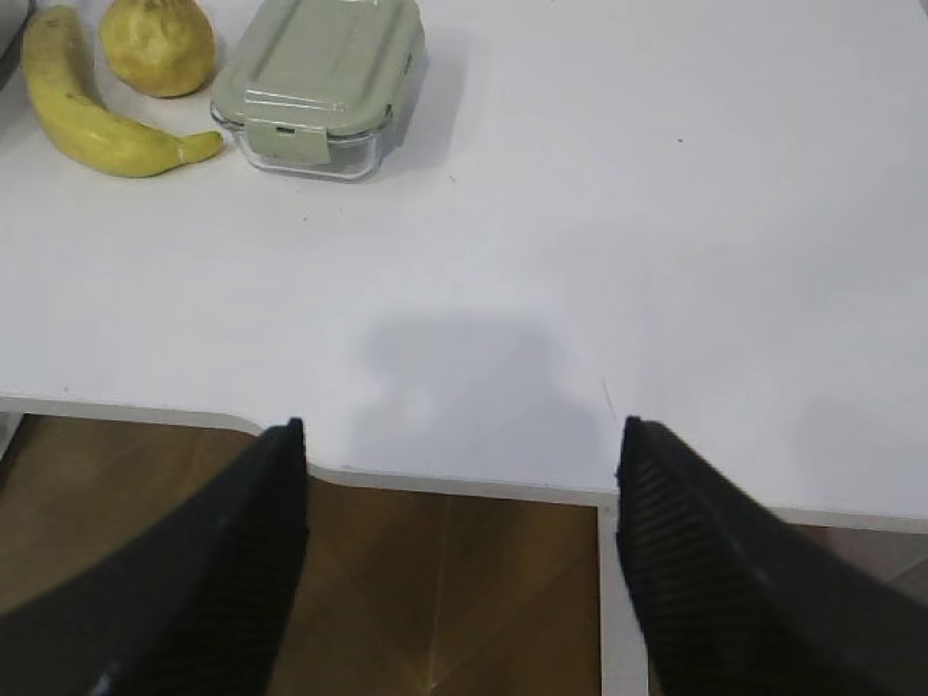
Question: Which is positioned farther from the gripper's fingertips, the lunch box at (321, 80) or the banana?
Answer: banana

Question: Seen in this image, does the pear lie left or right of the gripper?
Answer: left

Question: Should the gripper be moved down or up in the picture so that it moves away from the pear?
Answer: down

